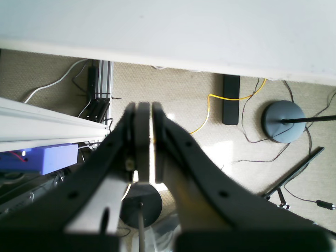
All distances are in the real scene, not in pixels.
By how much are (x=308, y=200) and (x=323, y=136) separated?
0.37 m

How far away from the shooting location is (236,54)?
0.20 meters

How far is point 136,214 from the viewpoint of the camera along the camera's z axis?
89.2 centimetres

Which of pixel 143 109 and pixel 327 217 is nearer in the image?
pixel 143 109

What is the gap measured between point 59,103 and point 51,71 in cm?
15.3

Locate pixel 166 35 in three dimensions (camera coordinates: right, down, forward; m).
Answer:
(-0.001, -0.087, 0.183)

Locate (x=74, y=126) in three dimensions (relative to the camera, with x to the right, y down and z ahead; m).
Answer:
(-0.204, 0.000, 0.398)

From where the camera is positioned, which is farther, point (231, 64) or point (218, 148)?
point (218, 148)

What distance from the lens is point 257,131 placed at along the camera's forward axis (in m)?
1.04

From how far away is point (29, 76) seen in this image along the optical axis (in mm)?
820

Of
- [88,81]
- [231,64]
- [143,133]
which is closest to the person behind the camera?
[143,133]

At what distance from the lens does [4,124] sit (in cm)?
19.1

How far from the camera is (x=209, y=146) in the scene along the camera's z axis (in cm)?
99.8

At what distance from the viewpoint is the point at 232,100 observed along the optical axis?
1016 mm

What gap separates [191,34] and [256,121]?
3.140 ft

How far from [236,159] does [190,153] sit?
3.326 ft

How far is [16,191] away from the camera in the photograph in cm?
53.1

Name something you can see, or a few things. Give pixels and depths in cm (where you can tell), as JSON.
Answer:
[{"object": "blue box", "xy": [40, 159], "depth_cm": 25.9}, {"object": "floor", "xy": [327, 164], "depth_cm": 116.6}, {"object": "black bar", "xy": [231, 112], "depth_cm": 101.2}, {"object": "yellow cable", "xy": [208, 106]}]
